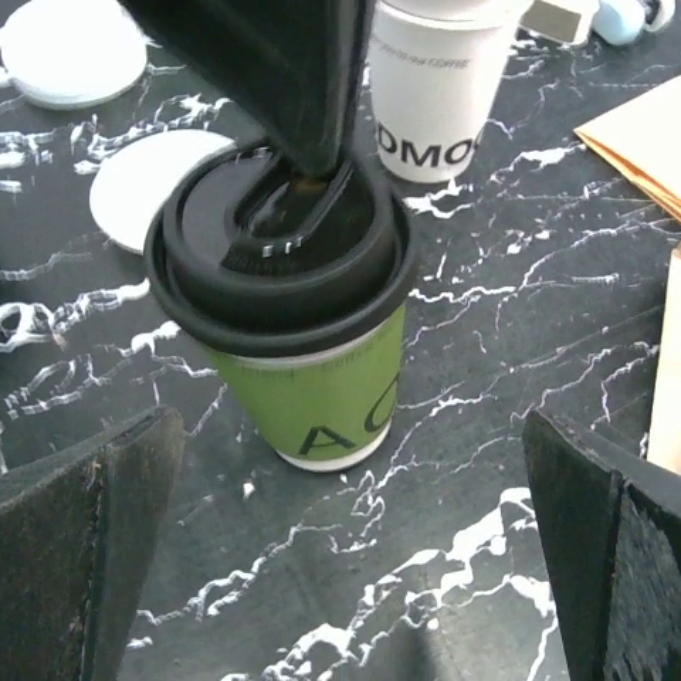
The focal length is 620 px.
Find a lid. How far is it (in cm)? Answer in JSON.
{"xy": [277, 237], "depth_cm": 18.7}
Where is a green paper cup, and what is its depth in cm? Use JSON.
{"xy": [315, 397], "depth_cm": 20.6}
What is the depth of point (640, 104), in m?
0.420
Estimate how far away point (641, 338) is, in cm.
32.6
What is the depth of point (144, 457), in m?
0.128
